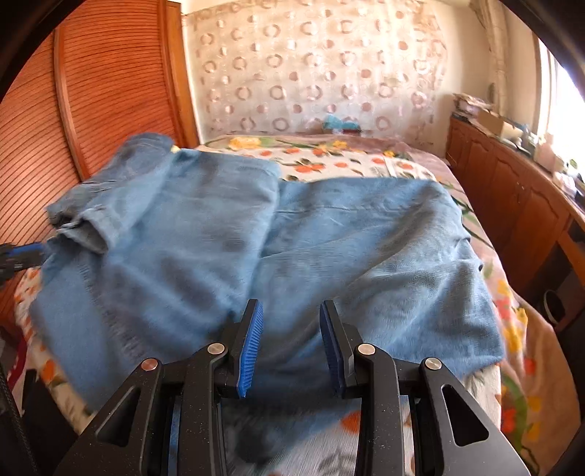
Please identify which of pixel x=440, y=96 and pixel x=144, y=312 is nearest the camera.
pixel x=144, y=312
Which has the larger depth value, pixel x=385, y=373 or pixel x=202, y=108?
pixel x=202, y=108
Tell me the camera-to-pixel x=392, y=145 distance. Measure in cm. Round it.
114
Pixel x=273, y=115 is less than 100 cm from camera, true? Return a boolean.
false
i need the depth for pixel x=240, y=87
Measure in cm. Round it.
158
